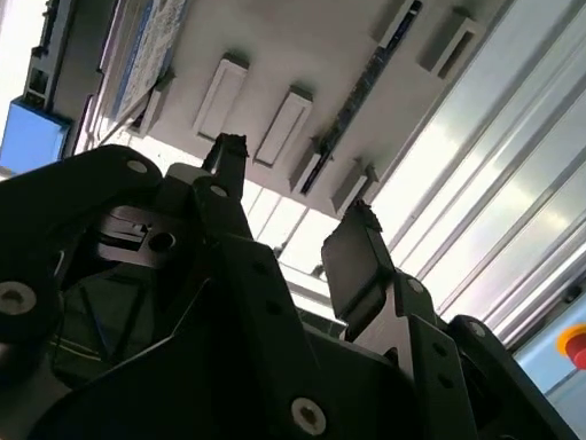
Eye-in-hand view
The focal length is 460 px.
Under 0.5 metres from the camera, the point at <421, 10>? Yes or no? Yes
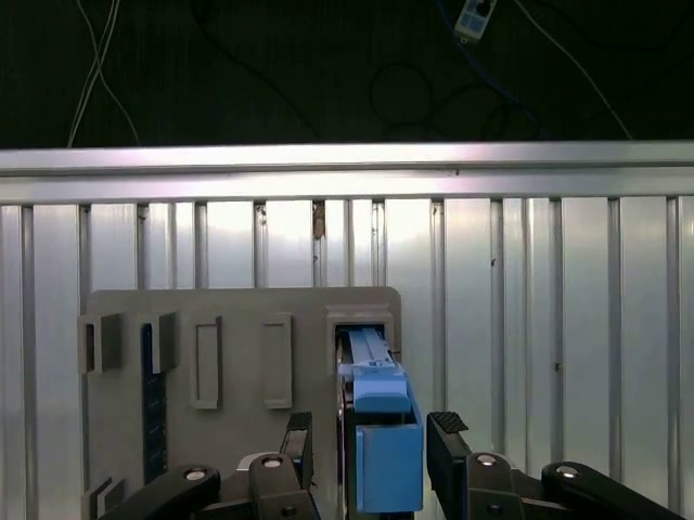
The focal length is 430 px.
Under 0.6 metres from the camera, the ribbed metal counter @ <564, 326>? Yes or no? Yes
